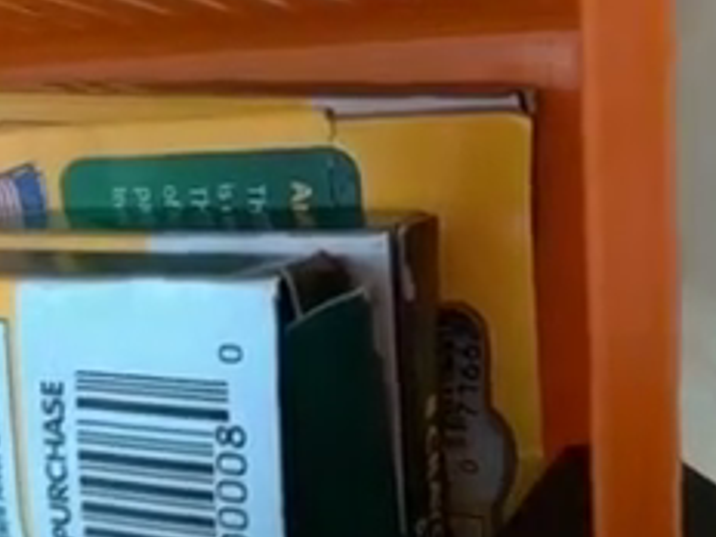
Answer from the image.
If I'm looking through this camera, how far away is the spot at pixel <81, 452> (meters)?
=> I'd estimate 0.105 m.
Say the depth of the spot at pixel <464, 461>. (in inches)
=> I'd say 5.3 in.
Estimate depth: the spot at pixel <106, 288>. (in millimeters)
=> Maybe 102 mm.
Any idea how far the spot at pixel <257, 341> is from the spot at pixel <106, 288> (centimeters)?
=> Around 1.7 cm.
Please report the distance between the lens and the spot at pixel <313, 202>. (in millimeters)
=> 130 mm from the camera.
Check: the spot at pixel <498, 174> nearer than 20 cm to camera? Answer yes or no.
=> Yes
